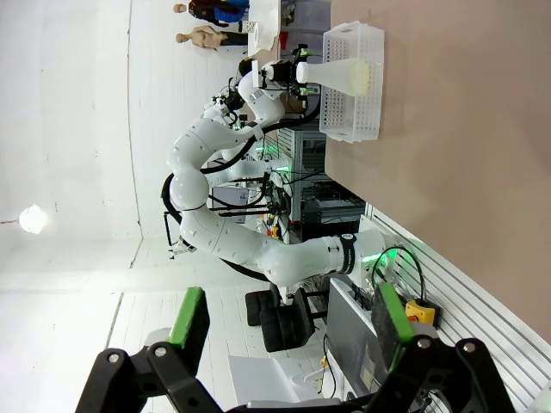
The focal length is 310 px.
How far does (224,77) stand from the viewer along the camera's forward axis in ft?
13.918

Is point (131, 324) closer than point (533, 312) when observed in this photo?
No

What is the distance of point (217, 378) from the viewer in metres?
2.670

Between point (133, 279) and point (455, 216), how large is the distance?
4.178m

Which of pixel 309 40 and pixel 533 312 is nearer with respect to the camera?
pixel 533 312

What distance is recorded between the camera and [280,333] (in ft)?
8.785

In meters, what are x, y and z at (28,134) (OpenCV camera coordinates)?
(-3.631, -1.093, 3.434)

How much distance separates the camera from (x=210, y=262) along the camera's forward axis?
446.2 cm

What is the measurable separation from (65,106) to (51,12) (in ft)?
4.785

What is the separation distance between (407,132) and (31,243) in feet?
18.321

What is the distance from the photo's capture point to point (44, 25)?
2.888m

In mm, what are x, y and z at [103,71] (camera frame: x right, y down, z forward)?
(-2404, -1908, 3571)

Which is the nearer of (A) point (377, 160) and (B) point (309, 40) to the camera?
(A) point (377, 160)

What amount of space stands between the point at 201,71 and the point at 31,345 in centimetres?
416.4

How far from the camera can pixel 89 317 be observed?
3025 millimetres

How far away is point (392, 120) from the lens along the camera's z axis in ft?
2.108

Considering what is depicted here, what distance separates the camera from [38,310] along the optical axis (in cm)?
288.6

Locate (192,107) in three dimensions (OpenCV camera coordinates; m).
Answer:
(-1.232, -1.475, 4.275)

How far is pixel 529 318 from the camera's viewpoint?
0.314 m

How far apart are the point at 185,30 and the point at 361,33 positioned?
13.366 ft

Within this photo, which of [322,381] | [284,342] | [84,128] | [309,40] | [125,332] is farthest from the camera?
[84,128]

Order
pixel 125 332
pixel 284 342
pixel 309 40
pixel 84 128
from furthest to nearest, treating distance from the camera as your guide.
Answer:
1. pixel 84 128
2. pixel 309 40
3. pixel 125 332
4. pixel 284 342

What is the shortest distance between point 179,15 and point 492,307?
460.8cm
